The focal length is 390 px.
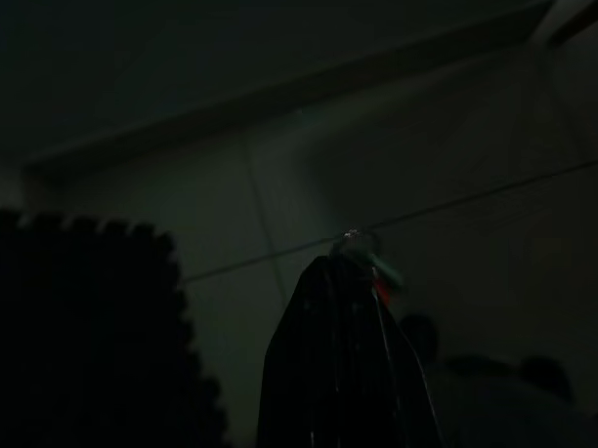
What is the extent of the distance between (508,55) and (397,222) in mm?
416

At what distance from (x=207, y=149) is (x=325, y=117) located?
9.45 inches

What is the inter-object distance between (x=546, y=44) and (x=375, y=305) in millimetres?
890

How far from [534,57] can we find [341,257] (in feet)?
2.81

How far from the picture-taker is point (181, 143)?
2.570 ft

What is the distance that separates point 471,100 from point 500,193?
0.659 ft

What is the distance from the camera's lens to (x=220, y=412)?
2.090 feet

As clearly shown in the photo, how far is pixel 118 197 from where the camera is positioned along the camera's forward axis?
77.7 centimetres

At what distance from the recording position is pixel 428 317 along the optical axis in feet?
2.05

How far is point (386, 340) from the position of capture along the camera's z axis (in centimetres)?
7.4

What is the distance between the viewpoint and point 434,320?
2.035ft

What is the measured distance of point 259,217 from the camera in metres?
0.71

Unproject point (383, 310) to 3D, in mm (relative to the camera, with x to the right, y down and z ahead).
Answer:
(17, 18, 80)

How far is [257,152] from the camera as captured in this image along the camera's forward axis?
753mm

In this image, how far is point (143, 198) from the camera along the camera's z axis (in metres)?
0.77

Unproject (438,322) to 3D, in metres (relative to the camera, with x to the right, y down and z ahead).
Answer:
(0.222, 0.157, 0.618)

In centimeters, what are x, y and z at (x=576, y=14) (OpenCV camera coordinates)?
(50.3, -38.0, 69.5)

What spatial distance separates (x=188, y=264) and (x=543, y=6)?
2.608 feet
